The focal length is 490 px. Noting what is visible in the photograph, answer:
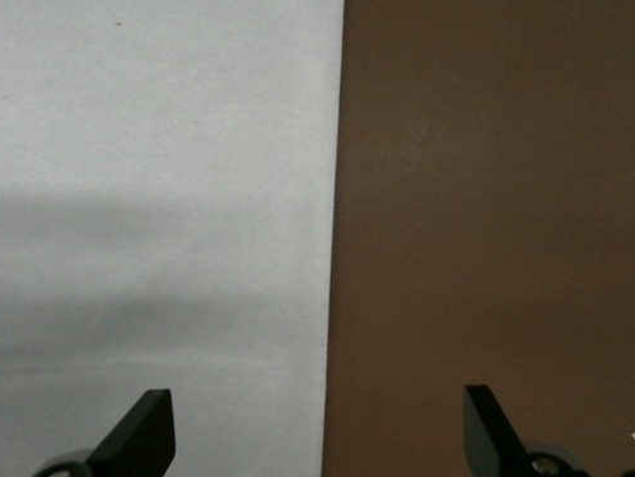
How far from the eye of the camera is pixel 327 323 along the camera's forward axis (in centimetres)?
38.8

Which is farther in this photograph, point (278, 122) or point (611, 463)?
point (611, 463)

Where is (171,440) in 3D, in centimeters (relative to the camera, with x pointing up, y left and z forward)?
(-6.0, 4.3, 15.2)

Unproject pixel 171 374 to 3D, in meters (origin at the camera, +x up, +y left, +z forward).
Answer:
(-0.101, 0.108, 0.380)

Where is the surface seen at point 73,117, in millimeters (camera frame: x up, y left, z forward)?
(84, 169, 349)

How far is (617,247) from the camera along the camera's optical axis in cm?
41.2

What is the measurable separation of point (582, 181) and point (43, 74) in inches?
16.58

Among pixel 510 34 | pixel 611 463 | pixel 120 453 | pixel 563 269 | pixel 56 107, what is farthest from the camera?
pixel 611 463

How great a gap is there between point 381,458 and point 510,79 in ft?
1.078

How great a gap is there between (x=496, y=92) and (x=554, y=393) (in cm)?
26.5

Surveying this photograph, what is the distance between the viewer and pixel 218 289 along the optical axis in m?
0.376

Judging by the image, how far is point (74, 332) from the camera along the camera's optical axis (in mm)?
368

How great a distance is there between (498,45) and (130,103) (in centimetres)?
28.5

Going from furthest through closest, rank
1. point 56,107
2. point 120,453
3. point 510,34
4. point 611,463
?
point 611,463 → point 510,34 → point 56,107 → point 120,453

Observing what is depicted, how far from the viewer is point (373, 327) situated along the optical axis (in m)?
0.396

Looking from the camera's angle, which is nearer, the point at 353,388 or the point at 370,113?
the point at 370,113

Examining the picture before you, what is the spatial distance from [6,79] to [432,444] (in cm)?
42.1

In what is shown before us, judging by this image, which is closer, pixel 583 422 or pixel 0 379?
pixel 0 379

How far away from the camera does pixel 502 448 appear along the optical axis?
0.375 feet

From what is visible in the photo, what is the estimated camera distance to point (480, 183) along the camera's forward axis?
39.1 cm

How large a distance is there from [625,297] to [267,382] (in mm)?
318

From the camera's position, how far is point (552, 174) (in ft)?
1.304

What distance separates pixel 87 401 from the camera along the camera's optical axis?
1.231 ft
